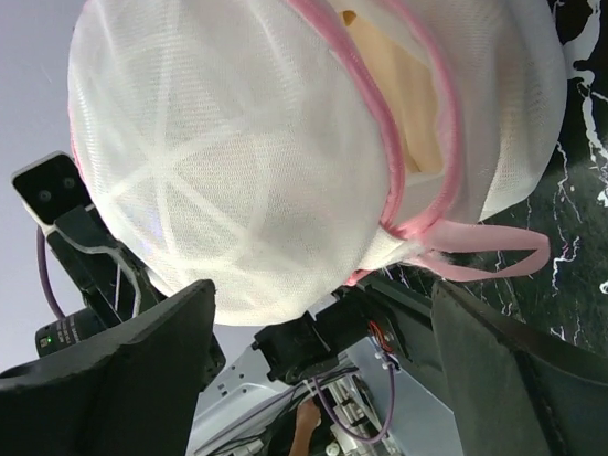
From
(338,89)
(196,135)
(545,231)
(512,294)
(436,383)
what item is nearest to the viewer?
(338,89)

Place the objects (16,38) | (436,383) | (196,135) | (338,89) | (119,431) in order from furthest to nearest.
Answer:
(16,38) → (436,383) → (196,135) → (338,89) → (119,431)

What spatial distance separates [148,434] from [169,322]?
25 mm

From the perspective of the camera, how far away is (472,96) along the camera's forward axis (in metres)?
0.137

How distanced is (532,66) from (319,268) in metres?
0.105

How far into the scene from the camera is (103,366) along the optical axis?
0.081 metres

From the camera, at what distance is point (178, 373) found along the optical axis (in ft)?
0.373

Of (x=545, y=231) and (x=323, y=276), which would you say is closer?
(x=323, y=276)

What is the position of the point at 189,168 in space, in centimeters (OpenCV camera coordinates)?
(-4.3, -2.3, 16.7)

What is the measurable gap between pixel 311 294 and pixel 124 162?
0.095 m

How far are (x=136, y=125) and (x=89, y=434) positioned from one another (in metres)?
0.129

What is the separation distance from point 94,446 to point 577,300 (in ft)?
0.742

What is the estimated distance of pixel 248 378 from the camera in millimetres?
530

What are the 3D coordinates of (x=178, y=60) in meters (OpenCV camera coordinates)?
(-0.044, -0.059, 0.156)

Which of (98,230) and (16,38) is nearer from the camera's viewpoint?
(98,230)

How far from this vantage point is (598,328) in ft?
0.690

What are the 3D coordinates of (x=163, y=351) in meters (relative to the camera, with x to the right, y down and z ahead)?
(-0.033, 0.030, 0.104)

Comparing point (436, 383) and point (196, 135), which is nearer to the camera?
point (196, 135)

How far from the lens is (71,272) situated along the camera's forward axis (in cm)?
28.8

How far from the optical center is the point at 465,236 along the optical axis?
149 mm

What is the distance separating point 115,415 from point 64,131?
2.542 ft

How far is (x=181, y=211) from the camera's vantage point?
17.6 cm

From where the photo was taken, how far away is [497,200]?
0.590 feet
